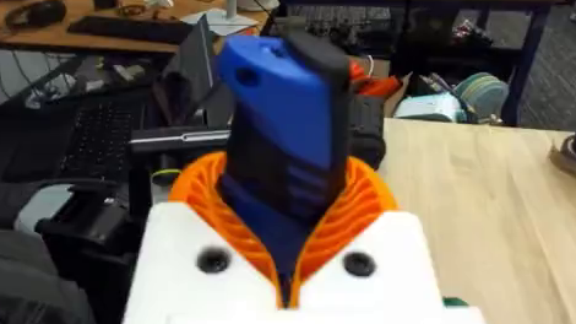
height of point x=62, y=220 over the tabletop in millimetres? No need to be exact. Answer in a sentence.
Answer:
Relative to the tabletop, the height of point x=62, y=220 is 200 millimetres.
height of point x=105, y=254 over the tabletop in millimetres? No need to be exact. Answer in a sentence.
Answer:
Relative to the tabletop, the height of point x=105, y=254 is 186 millimetres.
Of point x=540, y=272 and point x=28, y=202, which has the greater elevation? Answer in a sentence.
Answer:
Of point x=540, y=272 and point x=28, y=202, point x=28, y=202 is higher.
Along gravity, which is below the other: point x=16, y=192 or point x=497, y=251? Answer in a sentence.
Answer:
Of point x=16, y=192 and point x=497, y=251, point x=497, y=251 is lower.
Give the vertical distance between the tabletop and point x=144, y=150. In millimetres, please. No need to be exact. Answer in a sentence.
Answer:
Point x=144, y=150 is 300 millimetres above the tabletop.
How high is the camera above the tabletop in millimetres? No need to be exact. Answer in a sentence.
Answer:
The lens's height over the tabletop is 437 millimetres.
